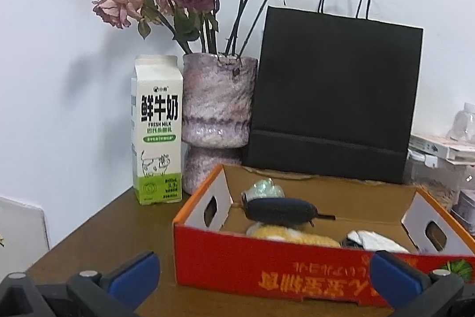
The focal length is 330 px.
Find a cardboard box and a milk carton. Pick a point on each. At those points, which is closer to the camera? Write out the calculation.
Cardboard box: at (214, 255), depth: about 30.1 cm
Milk carton: at (157, 82), depth: about 45.5 cm
Depths: 30.1 < 45.5
Answer: cardboard box
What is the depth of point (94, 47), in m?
0.605
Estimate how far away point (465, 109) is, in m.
0.544
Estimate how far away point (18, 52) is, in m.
0.619
